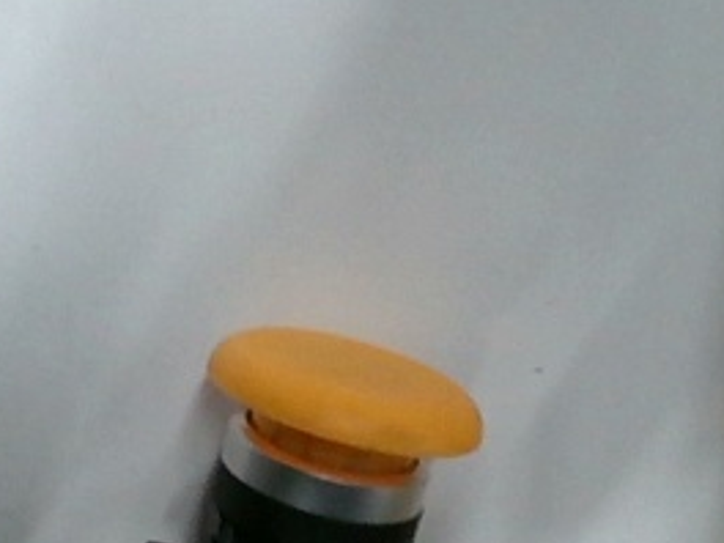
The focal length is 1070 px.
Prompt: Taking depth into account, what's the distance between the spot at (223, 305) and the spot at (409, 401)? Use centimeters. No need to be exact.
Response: 3

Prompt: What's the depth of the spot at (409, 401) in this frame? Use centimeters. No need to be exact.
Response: 16

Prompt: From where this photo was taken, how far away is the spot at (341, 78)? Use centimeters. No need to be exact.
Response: 17

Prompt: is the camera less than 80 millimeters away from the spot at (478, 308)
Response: no

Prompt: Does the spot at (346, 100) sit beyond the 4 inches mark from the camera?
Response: yes

